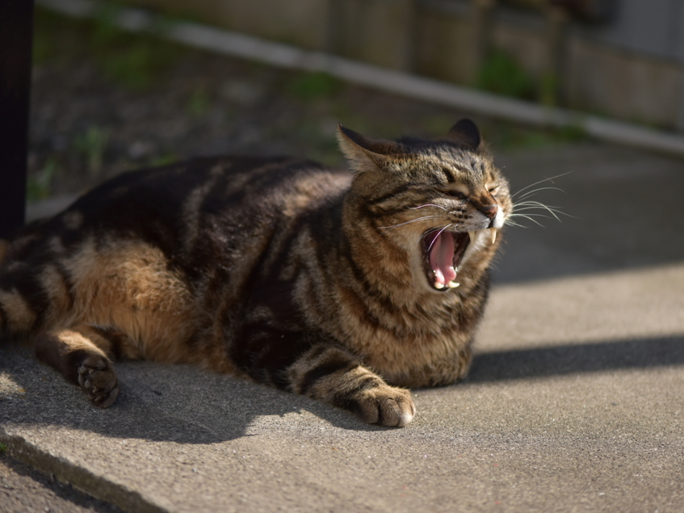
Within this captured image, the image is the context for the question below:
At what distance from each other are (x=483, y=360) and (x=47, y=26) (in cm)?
667

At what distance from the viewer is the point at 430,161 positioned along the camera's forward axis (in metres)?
3.10

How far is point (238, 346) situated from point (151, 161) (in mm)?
2807

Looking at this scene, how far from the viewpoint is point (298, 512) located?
238 centimetres

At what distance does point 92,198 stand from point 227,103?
3.74 m

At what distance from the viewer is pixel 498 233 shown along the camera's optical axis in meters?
3.25

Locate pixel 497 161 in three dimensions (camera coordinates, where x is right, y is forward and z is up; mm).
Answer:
(986, 5964, 606)

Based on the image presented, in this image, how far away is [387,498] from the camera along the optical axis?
247 centimetres

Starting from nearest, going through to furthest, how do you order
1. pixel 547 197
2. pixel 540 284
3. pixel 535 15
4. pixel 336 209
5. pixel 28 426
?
pixel 28 426 → pixel 336 209 → pixel 540 284 → pixel 547 197 → pixel 535 15

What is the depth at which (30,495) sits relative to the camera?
254 centimetres

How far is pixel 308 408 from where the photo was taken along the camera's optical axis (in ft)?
9.93

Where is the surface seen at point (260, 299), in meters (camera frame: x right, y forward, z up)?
(-0.28, 3.27, -0.15)

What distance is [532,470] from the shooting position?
267 cm

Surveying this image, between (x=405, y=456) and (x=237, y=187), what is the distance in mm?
1320

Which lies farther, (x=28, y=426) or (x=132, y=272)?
(x=132, y=272)

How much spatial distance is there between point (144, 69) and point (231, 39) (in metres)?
0.81

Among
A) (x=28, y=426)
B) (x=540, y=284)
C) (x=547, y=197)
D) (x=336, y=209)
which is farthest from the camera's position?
(x=547, y=197)

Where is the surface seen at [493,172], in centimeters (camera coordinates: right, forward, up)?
(52, 321, 29)

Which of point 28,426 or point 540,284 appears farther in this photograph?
point 540,284

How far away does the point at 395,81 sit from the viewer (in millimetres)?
7301

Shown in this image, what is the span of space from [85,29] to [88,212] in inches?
226

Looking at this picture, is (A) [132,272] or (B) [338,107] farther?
(B) [338,107]

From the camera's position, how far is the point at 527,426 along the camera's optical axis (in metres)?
3.00
